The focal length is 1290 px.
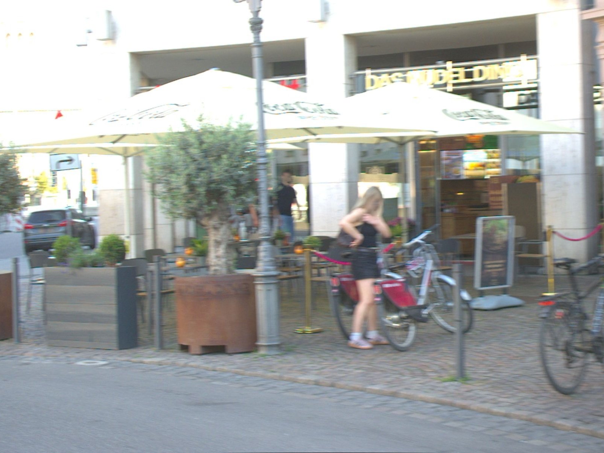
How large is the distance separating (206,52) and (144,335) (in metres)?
12.4

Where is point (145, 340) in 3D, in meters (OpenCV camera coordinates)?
(-1.63, 1.18, 13.50)

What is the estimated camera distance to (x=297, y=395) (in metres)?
10.3

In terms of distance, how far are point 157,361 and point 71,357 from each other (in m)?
1.06

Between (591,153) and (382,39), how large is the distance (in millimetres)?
5030

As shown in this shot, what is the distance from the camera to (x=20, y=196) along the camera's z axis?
14.9m

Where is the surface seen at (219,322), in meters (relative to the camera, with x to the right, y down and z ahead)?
(-0.80, 0.92, 12.55)

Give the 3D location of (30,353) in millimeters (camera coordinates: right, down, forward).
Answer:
(-2826, 1313, 13486)

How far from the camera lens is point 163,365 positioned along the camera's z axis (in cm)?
1213

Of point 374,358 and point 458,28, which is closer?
point 374,358

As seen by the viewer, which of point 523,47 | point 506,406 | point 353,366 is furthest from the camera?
point 523,47

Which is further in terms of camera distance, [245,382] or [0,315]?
[0,315]

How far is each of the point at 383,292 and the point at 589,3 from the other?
9.87 metres

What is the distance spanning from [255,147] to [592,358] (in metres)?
4.14

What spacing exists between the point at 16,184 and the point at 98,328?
7.39ft

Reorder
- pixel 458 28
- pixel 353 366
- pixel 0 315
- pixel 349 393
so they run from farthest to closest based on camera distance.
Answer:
pixel 458 28
pixel 0 315
pixel 353 366
pixel 349 393

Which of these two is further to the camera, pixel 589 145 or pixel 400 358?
pixel 589 145

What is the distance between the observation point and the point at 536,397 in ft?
32.1

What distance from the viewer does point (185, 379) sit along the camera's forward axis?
11198 millimetres

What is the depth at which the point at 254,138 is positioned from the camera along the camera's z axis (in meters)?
12.5

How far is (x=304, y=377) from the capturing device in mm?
11074

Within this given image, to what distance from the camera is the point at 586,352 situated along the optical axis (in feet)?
32.2

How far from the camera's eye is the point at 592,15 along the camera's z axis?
65.9 ft
